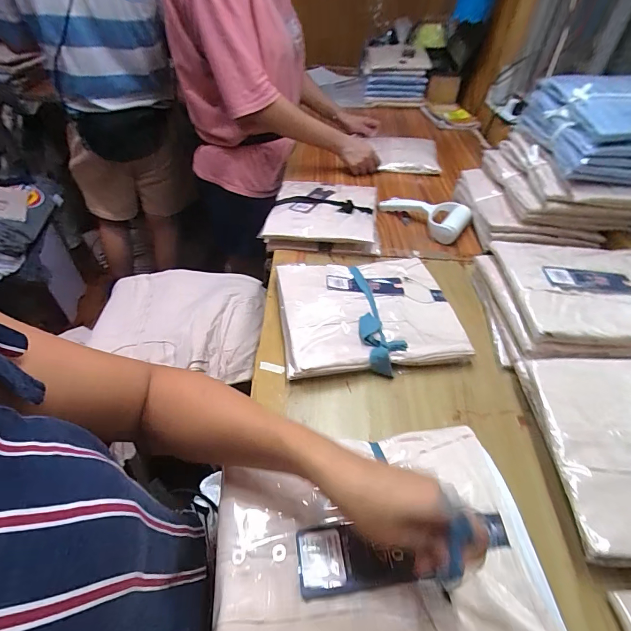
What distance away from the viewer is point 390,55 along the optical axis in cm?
135.9

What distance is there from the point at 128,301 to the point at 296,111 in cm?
62.2

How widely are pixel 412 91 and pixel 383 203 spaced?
0.847 meters

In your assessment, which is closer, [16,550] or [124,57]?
[16,550]

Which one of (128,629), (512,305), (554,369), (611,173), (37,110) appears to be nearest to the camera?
(128,629)

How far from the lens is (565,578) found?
35.3cm

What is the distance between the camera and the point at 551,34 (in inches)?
41.09

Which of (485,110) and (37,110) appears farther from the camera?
(37,110)

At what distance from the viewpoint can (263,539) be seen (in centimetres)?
29.3

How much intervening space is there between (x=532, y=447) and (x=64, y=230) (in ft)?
7.234

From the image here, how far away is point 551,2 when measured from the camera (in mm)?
1001

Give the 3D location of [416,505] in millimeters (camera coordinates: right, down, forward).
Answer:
(64, 120, 231)

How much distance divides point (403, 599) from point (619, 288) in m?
0.505

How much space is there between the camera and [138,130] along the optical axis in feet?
3.851

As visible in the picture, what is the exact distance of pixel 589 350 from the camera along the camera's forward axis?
1.567ft

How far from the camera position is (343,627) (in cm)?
25.8

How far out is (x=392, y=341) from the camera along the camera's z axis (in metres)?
0.508

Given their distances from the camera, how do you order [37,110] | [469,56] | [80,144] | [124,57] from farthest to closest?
[37,110], [469,56], [80,144], [124,57]

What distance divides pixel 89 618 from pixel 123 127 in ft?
4.361

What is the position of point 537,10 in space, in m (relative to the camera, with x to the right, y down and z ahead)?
(0.622, -0.853, 1.023)

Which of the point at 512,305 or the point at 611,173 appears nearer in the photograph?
the point at 512,305

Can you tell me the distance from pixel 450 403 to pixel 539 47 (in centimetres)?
120.6

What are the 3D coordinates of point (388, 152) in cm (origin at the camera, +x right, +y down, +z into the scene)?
(20.1, -45.1, 101.4)
